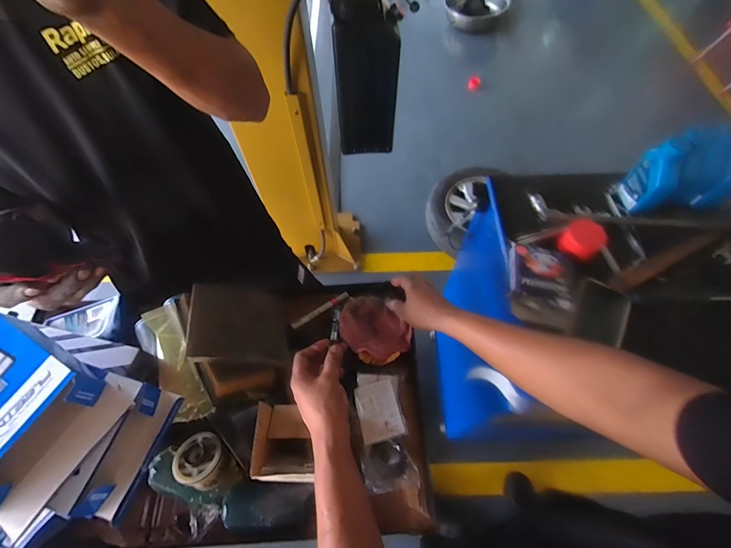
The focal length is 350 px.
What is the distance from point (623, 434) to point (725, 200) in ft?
1.815

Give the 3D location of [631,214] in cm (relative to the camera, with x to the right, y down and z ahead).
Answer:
(51.3, -11.5, 68.0)

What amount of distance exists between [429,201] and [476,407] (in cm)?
98.8

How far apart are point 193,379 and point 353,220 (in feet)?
4.194

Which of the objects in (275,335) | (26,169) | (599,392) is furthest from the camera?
(275,335)

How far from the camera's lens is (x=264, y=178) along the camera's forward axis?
5.327ft

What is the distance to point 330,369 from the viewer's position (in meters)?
0.485

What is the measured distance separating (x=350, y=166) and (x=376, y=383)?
4.577 ft

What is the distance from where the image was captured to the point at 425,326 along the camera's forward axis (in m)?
0.549

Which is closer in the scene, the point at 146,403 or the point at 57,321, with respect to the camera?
the point at 146,403

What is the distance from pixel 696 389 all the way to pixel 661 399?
0.089 ft

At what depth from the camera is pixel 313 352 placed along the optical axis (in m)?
0.504

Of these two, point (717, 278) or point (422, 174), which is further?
point (422, 174)

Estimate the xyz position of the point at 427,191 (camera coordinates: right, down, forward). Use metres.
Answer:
(0.319, -0.424, 1.815)

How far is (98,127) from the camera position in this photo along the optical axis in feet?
1.609

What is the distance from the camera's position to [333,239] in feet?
5.455

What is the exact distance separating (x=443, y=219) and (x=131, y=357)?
146.4 centimetres

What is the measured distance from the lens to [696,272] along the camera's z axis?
1.924ft

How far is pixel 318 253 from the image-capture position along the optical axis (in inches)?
65.97

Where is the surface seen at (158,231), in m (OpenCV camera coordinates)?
(-0.361, -0.074, 0.615)

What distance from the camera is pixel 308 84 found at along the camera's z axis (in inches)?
39.56

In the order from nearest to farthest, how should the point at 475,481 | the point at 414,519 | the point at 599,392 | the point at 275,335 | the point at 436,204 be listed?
the point at 599,392 → the point at 414,519 → the point at 275,335 → the point at 475,481 → the point at 436,204

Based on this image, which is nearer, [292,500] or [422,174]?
[292,500]
